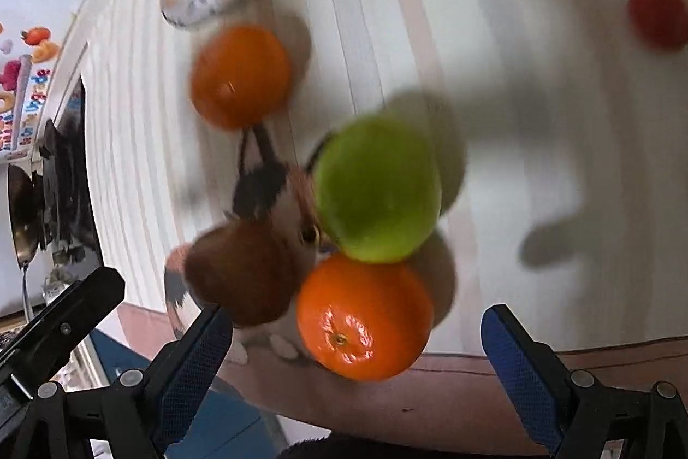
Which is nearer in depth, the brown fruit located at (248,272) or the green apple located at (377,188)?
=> The green apple.
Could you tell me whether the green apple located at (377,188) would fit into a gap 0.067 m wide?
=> Yes.
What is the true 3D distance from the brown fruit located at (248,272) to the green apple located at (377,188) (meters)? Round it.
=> 0.09 m.
